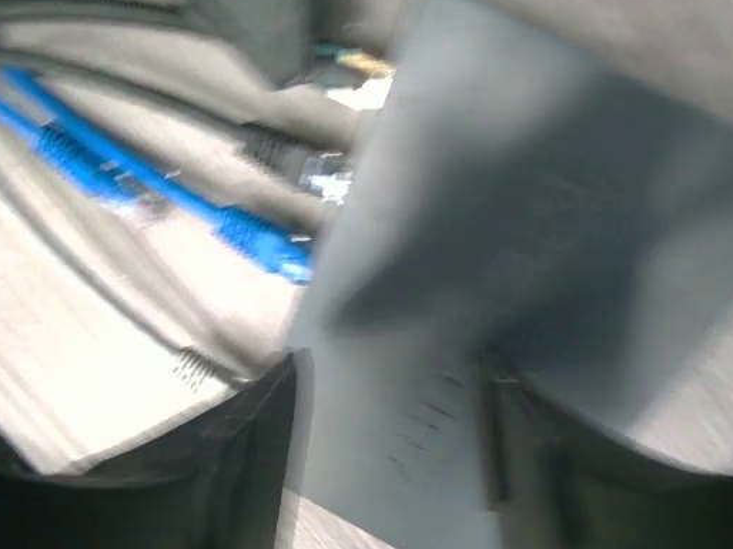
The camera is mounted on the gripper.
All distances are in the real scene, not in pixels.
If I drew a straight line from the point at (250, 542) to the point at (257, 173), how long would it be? 11.9 centimetres
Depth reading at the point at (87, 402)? 24.6 centimetres
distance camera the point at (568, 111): 12.0 centimetres
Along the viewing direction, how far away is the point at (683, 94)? 13.4 centimetres
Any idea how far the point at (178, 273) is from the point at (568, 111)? 14.4 centimetres
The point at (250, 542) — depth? 8.8 centimetres
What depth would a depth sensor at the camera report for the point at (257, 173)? 18.0 centimetres
